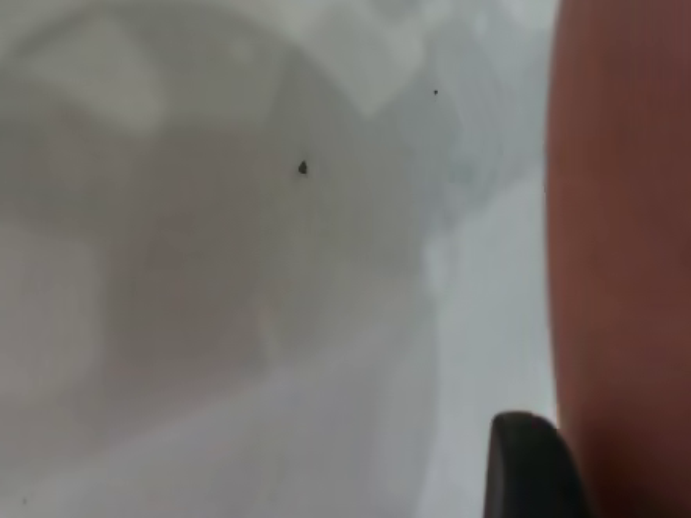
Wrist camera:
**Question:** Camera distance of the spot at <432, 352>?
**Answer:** 0.349 m.

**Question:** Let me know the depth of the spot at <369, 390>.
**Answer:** 0.324 m.

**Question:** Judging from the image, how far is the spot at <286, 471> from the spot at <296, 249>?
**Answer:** 0.069 m.

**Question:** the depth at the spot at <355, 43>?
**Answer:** 0.332 m.

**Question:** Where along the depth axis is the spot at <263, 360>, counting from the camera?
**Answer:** 0.291 m.

